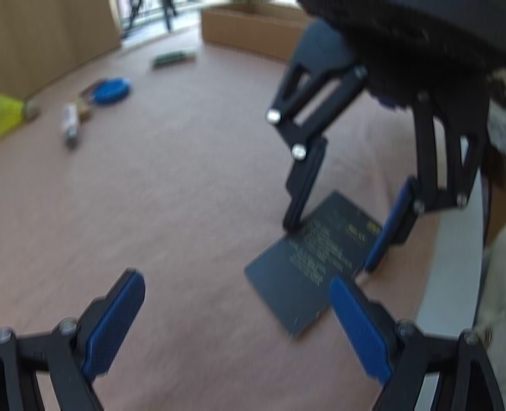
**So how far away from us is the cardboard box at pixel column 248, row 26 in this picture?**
31 cm

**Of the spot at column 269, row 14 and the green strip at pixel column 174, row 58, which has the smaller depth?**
The green strip at pixel column 174, row 58

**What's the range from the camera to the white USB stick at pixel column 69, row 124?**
20 cm

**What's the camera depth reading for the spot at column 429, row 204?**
12 cm

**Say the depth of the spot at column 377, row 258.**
13 cm

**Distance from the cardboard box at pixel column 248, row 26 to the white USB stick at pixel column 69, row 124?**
28 cm

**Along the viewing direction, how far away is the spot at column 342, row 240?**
16 cm

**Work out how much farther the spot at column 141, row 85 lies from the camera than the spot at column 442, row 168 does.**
6 cm

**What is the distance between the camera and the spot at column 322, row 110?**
14 cm

